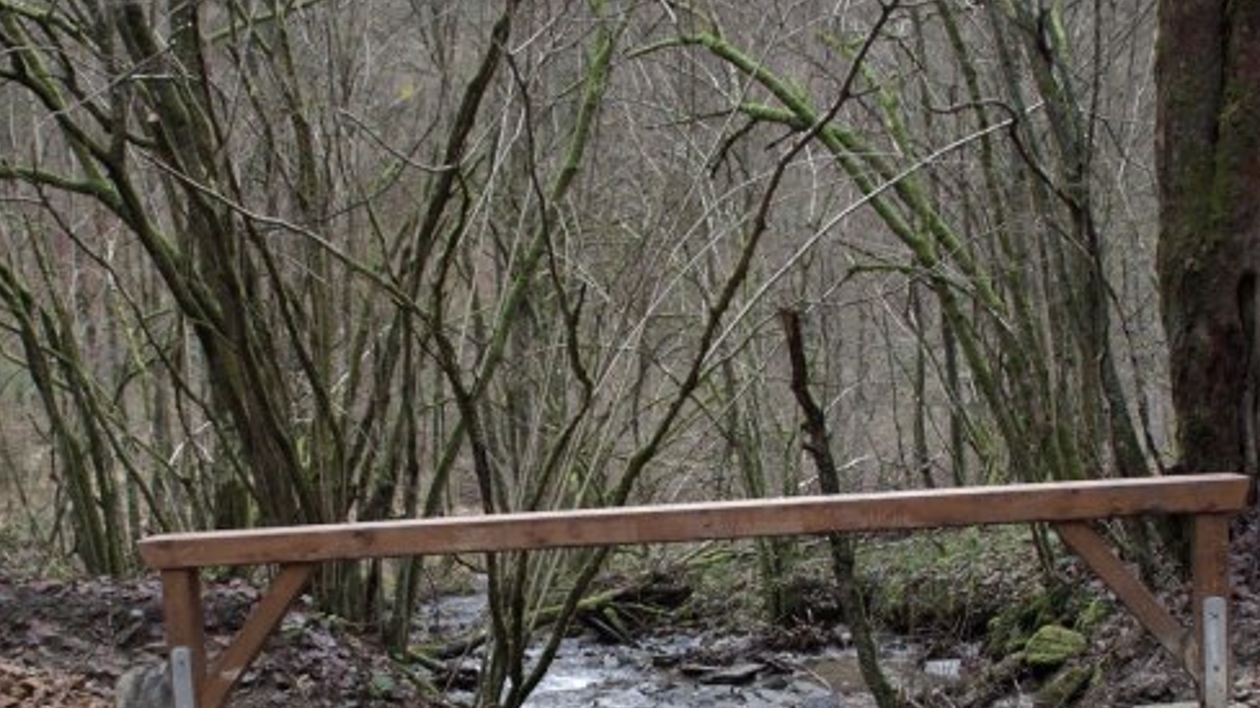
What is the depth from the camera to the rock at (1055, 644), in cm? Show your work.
Opposite edges: (1023, 648), (1088, 647)
Real size across the line of sight ≈ 32.1 cm
Size in the image = √((1088 - 1023)² + (648 - 647)²) = 65 px
Focal length ≈ 1490 px
Depth = focal length · real size / size in the image = 1490 · 32.1 / 65 = 735.8 cm
